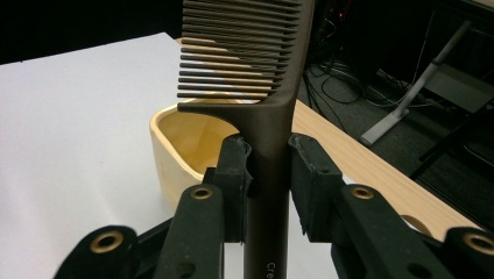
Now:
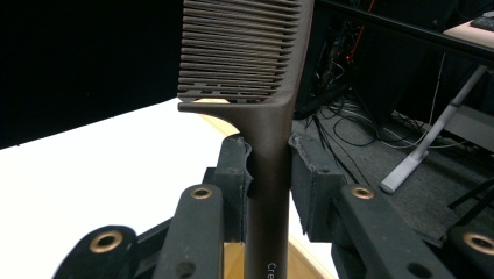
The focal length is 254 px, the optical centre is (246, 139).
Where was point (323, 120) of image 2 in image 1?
[312, 78]
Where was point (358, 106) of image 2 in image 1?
[347, 65]
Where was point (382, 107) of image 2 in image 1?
[369, 65]
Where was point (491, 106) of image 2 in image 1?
[469, 65]
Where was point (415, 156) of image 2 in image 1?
[395, 114]
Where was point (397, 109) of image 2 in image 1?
[383, 69]
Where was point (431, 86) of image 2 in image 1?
[418, 46]
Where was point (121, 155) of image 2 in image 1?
[115, 76]
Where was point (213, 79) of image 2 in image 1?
moved
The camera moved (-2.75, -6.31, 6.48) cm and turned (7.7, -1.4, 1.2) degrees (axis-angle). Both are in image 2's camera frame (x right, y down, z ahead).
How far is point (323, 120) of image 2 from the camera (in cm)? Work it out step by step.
Same point in image 1: (312, 78)
Lens distortion: small
With the camera's turn undone = (312, 78) rotated by (-7.7, 1.4, -1.2) degrees = (316, 112)
Shift in y = 112 - 120 = -8 px, too small to triangulate
Estimated depth: about 166.0 cm
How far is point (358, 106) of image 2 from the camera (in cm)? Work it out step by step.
Same point in image 1: (347, 65)
Lens distortion: small
With the camera's turn undone = (347, 65) rotated by (-7.7, 1.4, -1.2) degrees = (350, 98)
Shift in x = 350 - 358 = -8 px, too small to triangulate
Estimated depth: about 179.7 cm
